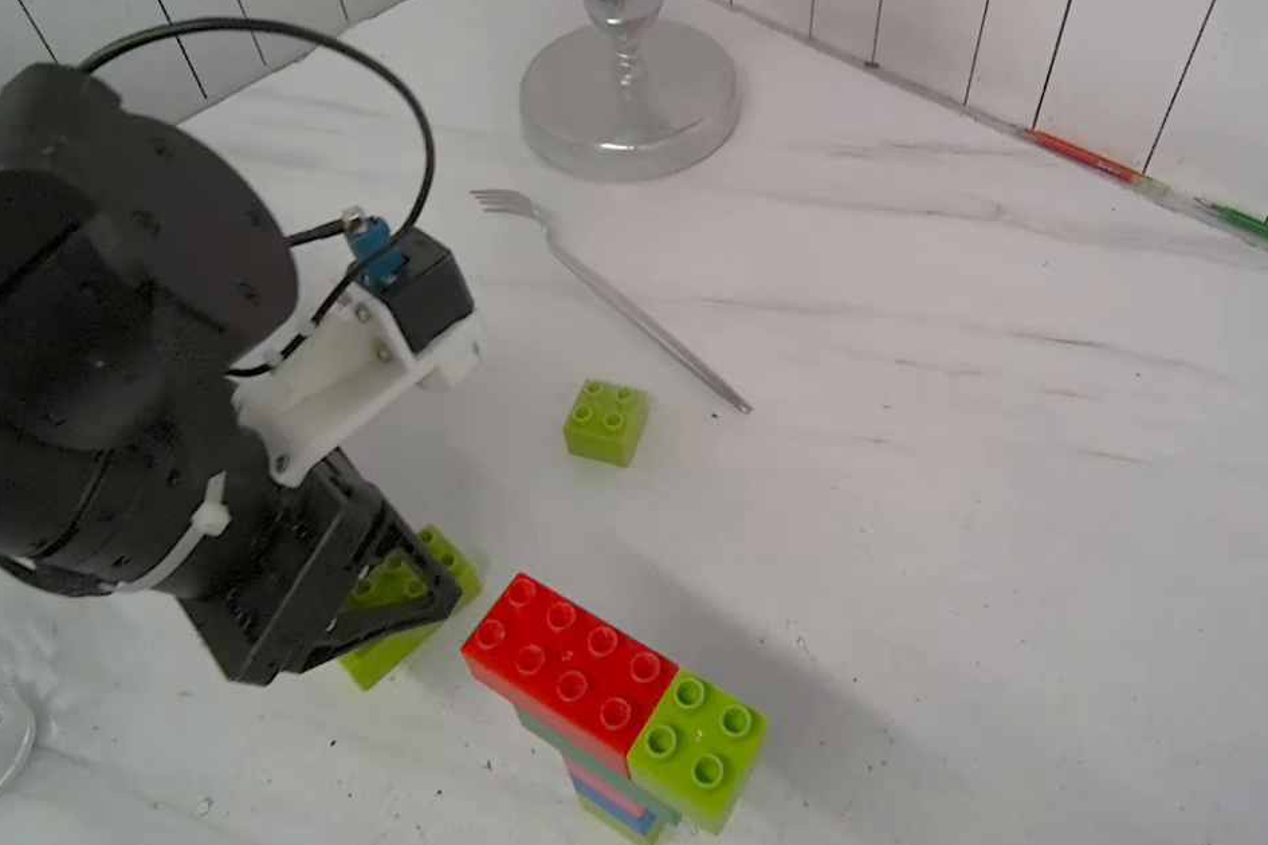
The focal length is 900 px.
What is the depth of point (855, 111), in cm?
60.2
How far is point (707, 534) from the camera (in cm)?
41.8
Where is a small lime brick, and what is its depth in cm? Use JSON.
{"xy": [695, 750], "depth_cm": 26.6}
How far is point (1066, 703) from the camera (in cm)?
36.7
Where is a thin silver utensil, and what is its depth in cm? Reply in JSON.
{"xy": [507, 203], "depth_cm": 55.5}
